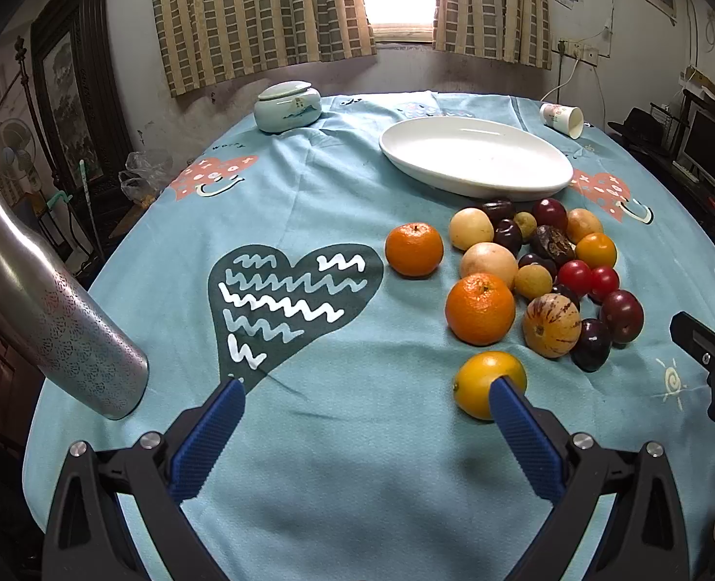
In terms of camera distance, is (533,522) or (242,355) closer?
(533,522)

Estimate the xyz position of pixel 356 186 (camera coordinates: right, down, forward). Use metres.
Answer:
(-0.001, -0.118, 0.324)

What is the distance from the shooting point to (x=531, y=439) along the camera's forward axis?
0.234ft

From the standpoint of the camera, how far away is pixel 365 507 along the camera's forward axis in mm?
124

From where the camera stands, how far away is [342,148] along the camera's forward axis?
15.90 inches

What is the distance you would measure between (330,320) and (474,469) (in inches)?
5.27

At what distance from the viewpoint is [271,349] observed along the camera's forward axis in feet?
0.629

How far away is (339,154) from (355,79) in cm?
86.3

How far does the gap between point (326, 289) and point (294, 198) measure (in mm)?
147

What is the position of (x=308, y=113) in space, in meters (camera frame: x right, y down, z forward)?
(-0.095, -0.335, 0.492)

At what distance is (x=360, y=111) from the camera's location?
0.530 metres

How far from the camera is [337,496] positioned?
0.130 meters

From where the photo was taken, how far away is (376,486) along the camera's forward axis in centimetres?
13.1

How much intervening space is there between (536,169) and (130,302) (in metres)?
0.513

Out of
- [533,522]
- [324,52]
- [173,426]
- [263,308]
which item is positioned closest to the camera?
[173,426]

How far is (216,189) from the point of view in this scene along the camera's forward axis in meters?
0.361

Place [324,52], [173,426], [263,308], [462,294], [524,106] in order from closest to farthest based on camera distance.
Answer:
[173,426]
[462,294]
[263,308]
[524,106]
[324,52]

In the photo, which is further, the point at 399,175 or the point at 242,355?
the point at 399,175

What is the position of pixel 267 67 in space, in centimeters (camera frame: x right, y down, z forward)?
(-33.4, -81.0, 82.8)

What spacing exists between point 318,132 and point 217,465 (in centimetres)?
48.5

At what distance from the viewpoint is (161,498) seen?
0.044m

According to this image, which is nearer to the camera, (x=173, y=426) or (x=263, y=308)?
(x=173, y=426)

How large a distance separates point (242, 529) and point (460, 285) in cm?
19.6
